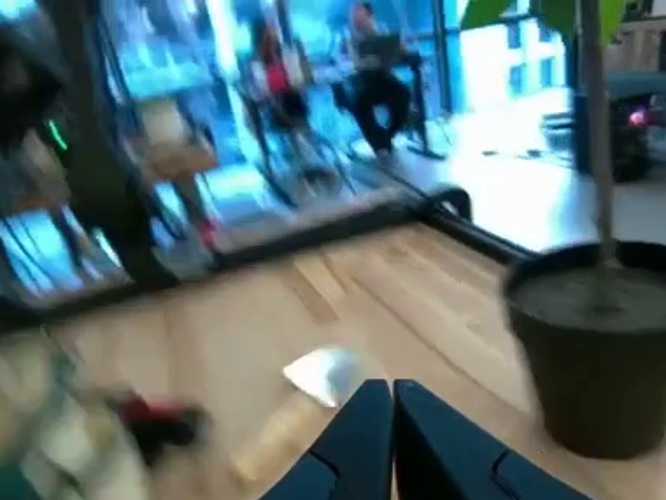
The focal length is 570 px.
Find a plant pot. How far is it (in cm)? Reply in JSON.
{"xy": [612, 357], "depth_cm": 29.0}
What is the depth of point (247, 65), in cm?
370.3
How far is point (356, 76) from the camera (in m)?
4.14
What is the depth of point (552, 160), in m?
3.80
